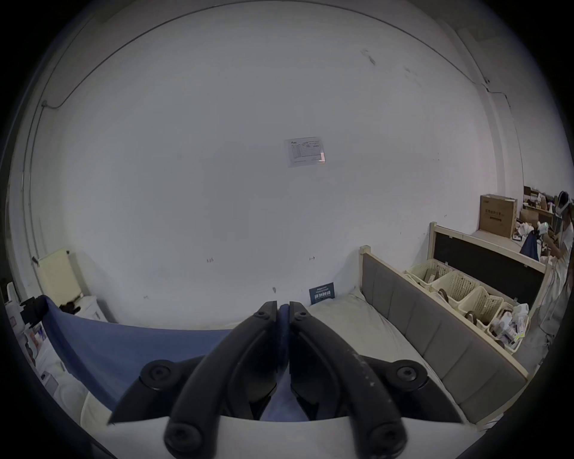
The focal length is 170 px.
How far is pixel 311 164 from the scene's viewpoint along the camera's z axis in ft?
3.037

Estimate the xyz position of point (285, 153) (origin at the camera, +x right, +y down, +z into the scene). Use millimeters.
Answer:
(-10, -428, 889)

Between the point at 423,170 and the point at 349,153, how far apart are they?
75.3 centimetres

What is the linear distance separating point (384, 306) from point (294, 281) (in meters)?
0.572

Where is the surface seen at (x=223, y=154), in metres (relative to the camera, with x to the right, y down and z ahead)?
(-0.351, -0.418, 0.833)

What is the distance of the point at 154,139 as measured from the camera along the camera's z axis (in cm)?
72.5

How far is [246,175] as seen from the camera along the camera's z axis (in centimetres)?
88.3

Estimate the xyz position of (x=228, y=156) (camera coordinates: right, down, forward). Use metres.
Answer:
(-0.323, -0.405, 0.841)

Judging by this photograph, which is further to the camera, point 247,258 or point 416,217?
point 416,217

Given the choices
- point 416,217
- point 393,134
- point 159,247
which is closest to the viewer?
point 159,247

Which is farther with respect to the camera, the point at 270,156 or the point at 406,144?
the point at 406,144

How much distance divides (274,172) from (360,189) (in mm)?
554

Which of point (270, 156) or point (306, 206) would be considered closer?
point (270, 156)

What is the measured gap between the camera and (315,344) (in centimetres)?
6.3

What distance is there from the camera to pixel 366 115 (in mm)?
897

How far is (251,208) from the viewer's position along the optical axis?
92.6 centimetres

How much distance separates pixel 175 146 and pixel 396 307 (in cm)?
146.8

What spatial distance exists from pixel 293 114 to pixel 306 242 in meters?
0.775

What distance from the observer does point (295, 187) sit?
0.941 meters

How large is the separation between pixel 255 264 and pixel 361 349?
0.753 m

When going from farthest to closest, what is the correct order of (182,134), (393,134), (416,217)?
1. (416,217)
2. (393,134)
3. (182,134)

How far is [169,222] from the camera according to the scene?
857 mm

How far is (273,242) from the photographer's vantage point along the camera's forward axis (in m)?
0.985
